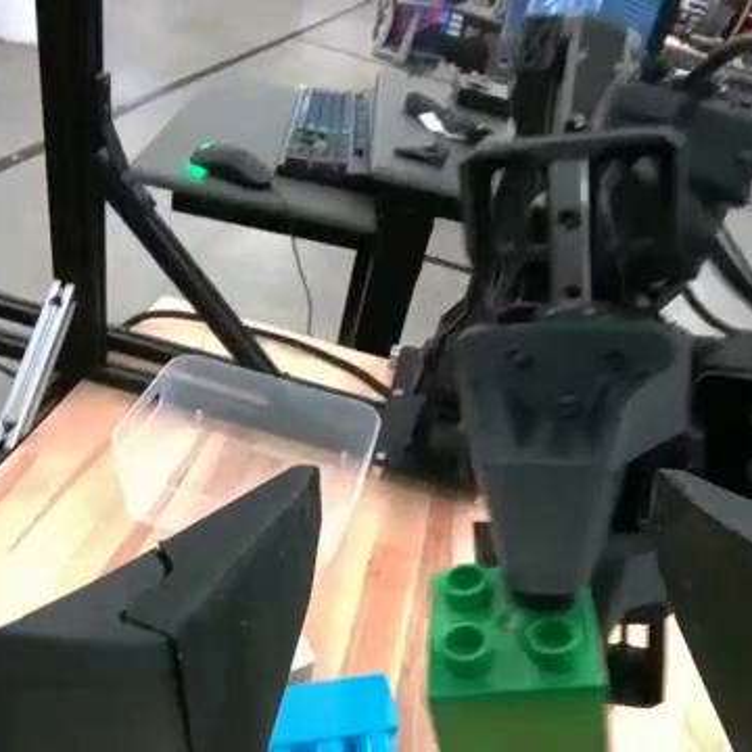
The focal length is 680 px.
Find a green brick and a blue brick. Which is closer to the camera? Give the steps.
Green brick: pixel (519, 686), depth ≈ 12.1 cm
Blue brick: pixel (337, 713), depth ≈ 44.0 cm
Compare the depths: 12.1 < 44.0
Answer: green brick
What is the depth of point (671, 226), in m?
0.192
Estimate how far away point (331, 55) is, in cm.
443.4
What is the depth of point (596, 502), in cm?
14.4
